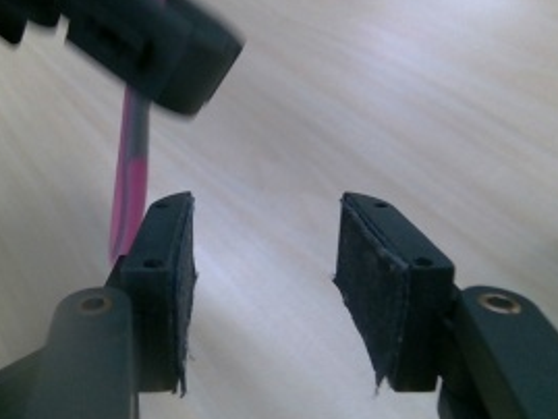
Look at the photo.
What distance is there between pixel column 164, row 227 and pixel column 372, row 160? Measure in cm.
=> About 19.5 cm.
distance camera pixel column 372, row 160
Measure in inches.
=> About 10.4 in.
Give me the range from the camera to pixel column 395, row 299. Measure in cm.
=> About 7.9 cm.
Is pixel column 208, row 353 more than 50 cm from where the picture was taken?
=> No.
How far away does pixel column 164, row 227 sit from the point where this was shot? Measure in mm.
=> About 86 mm.
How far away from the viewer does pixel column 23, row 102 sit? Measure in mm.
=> About 311 mm.
